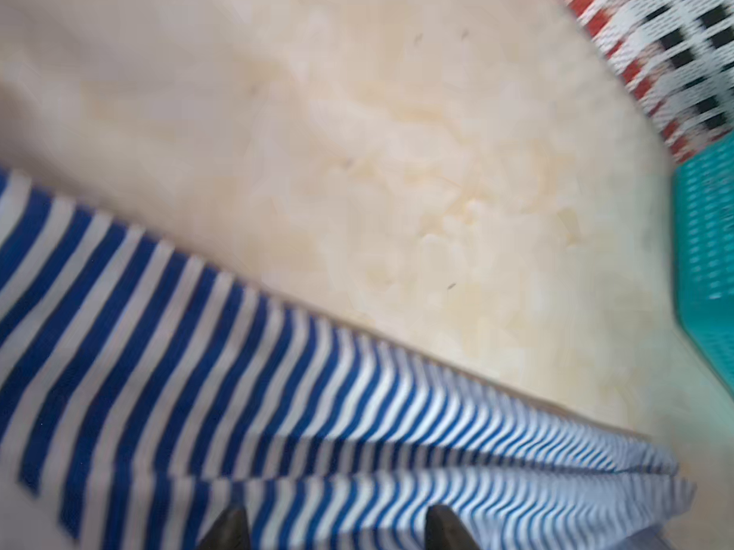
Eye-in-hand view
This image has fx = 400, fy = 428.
Between point x=706, y=468 and point x=423, y=443, the object deeper in the scene is point x=706, y=468.
When point x=350, y=170 and point x=702, y=329 are compared by distance to the camera, the closer is point x=350, y=170.
Comparing how far point x=72, y=105 and point x=598, y=329 are from the camera, the nearer is point x=72, y=105.
Measured from the camera, point x=569, y=382 is 260 mm away.
The straight-line distance between point x=72, y=105 and point x=423, y=443 is 164 mm.
The actual distance between point x=350, y=170 and point x=569, y=382 is close to 189 mm.
As the crow flies, point x=598, y=329 to point x=702, y=329 is 164 mm.
